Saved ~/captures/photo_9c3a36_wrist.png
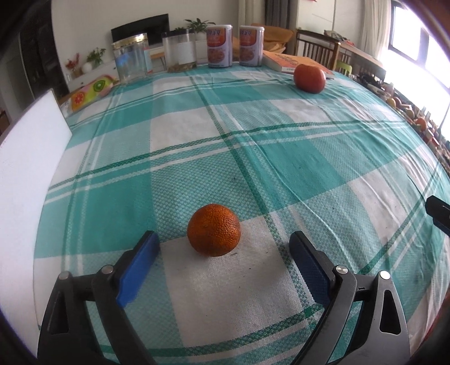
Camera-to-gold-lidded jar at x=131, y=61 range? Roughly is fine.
0.29 m
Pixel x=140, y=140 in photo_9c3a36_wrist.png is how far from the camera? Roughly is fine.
0.18 m
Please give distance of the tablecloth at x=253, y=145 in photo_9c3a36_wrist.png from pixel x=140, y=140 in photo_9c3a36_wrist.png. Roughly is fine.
0.13 m
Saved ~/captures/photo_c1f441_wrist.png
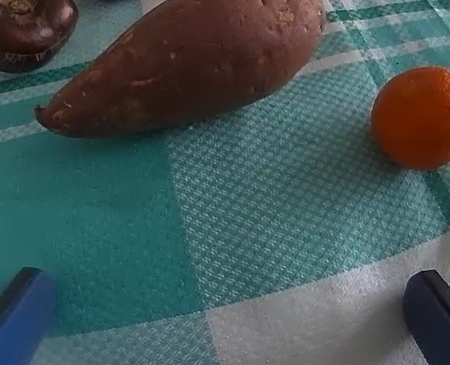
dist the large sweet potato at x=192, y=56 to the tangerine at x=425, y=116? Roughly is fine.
0.07 m
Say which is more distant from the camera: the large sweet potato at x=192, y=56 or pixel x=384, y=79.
Pixel x=384, y=79
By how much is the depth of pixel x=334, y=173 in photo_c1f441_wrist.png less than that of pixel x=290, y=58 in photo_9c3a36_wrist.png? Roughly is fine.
0.26 m
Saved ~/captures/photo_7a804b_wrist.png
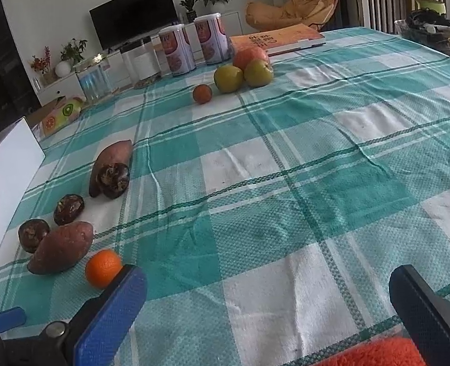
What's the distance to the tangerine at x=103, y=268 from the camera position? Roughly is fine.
0.21 m
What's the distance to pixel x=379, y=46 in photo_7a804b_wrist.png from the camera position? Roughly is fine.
0.50 m
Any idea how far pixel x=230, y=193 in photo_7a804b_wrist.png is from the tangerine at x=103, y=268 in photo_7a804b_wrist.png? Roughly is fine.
0.14 m
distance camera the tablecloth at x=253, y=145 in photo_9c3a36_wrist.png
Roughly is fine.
0.17 m
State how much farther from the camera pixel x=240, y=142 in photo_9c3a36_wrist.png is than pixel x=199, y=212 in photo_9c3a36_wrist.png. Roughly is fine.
0.07 m
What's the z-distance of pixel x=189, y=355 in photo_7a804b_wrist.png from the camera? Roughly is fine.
0.16 m
